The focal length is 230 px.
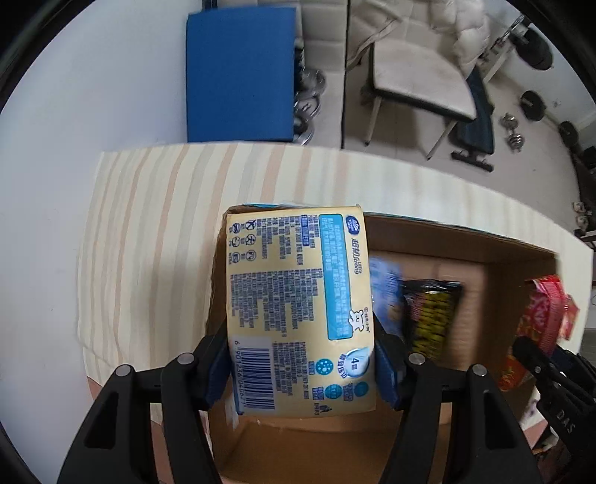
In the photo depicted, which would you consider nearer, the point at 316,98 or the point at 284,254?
the point at 284,254

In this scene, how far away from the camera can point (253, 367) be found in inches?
3.37

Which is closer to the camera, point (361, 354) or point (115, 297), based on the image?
point (361, 354)

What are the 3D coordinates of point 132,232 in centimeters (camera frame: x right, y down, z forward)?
(-23.1, -2.6, 26.3)

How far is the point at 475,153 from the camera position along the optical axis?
2.856ft

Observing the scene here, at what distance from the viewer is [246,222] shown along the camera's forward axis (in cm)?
9.8

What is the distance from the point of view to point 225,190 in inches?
10.07

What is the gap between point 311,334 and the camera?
3.44 inches

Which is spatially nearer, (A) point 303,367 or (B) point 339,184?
(A) point 303,367

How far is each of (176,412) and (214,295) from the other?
0.100 meters

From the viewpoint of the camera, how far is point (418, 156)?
0.926 metres

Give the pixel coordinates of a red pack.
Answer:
(540, 320)

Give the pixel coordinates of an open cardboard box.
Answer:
(428, 238)

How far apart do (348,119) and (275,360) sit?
3.728 feet

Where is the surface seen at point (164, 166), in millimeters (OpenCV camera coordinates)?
(-186, -118, 266)

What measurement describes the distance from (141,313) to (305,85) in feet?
2.284

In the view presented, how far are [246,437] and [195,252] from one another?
22.6 cm

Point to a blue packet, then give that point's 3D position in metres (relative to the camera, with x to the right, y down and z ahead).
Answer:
(386, 290), at (0.081, 0.036, 0.196)

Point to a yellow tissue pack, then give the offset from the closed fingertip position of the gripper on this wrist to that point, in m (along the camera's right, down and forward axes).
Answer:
[298,309], offset (0.001, -0.012, -0.041)

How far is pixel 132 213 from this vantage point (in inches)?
10.44

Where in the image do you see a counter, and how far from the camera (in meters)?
(157,223), 0.260 meters

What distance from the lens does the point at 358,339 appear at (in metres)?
0.087
